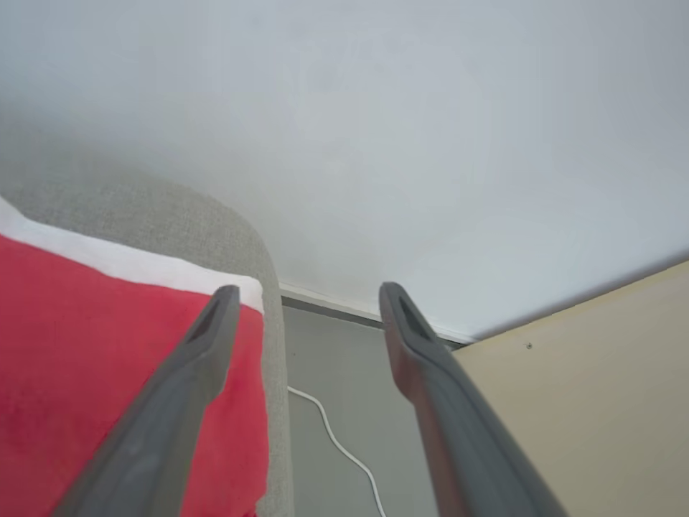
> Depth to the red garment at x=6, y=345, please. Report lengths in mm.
136
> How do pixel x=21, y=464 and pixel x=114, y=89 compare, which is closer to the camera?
pixel x=21, y=464
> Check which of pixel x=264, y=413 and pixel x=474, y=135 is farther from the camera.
pixel x=474, y=135
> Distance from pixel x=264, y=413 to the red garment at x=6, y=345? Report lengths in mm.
141
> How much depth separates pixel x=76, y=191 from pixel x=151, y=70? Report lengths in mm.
87
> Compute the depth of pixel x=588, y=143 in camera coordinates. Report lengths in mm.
434
